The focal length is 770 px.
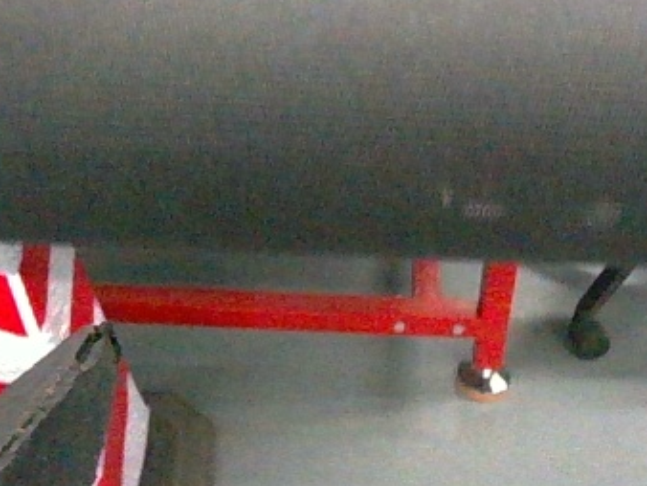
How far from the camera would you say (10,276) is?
67.7 centimetres

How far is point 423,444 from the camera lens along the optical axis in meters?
1.088

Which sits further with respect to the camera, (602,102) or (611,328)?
(611,328)

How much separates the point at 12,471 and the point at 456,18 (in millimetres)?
194

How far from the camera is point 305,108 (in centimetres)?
21.9

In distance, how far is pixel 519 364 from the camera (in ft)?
3.963

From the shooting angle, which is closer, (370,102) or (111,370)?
(111,370)

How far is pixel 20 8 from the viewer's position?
24.4 centimetres

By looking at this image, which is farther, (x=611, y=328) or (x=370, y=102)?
(x=611, y=328)

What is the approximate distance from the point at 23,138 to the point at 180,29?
0.186 ft

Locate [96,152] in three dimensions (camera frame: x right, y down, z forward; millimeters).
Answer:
(-66, -27, 224)

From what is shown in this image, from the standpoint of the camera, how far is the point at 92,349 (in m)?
0.099

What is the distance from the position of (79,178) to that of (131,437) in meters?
0.748

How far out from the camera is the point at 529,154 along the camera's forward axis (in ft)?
0.720

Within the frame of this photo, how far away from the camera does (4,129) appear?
0.226 meters

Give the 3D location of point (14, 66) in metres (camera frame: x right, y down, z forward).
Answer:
(-0.092, -0.053, 0.229)

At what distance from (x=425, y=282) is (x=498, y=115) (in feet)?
3.116

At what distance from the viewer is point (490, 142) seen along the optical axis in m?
0.219

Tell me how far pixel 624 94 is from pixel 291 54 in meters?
0.099

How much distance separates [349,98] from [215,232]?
6.0 cm

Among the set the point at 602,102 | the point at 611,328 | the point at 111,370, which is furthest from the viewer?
the point at 611,328

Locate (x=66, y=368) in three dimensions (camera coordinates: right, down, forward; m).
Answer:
(-0.030, 0.015, 0.093)

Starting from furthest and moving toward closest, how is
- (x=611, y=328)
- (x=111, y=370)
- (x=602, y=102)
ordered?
(x=611, y=328) > (x=602, y=102) > (x=111, y=370)
